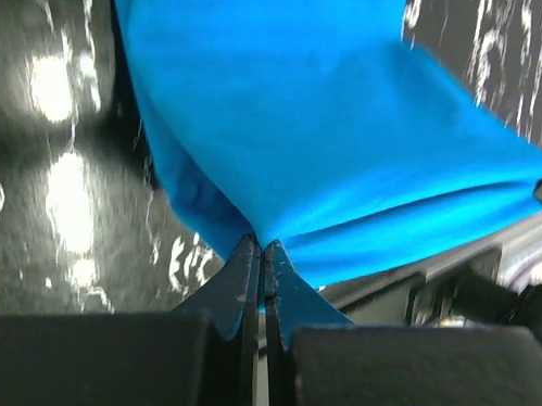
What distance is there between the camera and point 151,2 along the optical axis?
8.45 inches

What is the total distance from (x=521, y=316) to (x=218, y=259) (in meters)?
0.337

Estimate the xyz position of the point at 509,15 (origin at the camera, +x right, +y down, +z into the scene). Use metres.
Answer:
(0.256, -0.201, 0.446)

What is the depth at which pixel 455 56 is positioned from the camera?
0.407m

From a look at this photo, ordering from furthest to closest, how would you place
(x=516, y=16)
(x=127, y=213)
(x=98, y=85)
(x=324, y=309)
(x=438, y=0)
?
(x=516, y=16)
(x=438, y=0)
(x=127, y=213)
(x=98, y=85)
(x=324, y=309)

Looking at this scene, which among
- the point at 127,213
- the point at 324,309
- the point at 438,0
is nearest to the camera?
the point at 324,309

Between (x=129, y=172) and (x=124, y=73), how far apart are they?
5.5cm

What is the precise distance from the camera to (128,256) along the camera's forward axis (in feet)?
0.849

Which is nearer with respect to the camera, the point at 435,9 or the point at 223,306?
the point at 223,306

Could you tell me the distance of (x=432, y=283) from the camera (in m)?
0.489

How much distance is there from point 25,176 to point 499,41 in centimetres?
46.6

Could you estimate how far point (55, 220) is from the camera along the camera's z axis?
0.227 m

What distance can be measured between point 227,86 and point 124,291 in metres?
0.141

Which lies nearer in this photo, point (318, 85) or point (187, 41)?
point (187, 41)

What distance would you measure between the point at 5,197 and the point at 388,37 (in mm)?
275

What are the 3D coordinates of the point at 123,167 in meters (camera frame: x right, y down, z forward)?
(-0.084, -0.020, 0.241)

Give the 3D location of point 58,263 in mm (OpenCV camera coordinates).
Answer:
(-118, 33, 234)

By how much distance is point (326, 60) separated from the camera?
28.2cm

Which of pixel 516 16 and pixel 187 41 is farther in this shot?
pixel 516 16

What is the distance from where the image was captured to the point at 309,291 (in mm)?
94

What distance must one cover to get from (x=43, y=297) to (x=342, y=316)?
21.2 cm

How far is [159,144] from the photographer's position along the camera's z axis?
226 mm

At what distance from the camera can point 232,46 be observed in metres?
0.246
